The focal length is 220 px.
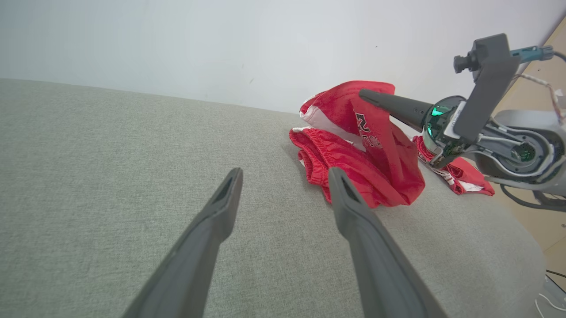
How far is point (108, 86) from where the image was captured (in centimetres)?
52.6

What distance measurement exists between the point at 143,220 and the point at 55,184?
0.085 metres

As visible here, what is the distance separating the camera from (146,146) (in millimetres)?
248

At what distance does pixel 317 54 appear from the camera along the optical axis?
2.131 ft

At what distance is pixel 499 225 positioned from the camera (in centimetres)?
38.5

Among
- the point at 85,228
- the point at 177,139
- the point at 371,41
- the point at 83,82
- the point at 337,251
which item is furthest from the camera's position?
the point at 371,41

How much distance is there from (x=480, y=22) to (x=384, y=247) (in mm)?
1116

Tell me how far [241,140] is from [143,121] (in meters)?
0.133

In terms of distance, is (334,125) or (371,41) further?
(371,41)

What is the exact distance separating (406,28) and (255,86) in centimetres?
52.8

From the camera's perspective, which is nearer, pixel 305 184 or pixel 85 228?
pixel 85 228

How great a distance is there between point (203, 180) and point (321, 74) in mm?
579

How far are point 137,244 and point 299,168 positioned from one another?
202 millimetres

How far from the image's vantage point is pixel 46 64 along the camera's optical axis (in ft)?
1.505

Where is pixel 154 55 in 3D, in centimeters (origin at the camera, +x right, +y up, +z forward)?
(-31.3, 23.7, 52.3)

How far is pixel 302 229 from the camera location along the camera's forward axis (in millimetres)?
226

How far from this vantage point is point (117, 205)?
18.1 centimetres

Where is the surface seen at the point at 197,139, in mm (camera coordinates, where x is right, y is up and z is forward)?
(-112, 17, 288)

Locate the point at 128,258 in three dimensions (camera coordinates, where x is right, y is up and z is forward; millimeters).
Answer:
(-113, -79, 154)

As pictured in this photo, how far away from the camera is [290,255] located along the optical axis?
200 mm

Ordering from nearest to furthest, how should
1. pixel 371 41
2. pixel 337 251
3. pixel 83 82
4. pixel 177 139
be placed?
pixel 337 251 < pixel 177 139 < pixel 83 82 < pixel 371 41

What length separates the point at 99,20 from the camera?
44.9 cm

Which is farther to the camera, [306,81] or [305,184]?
[306,81]
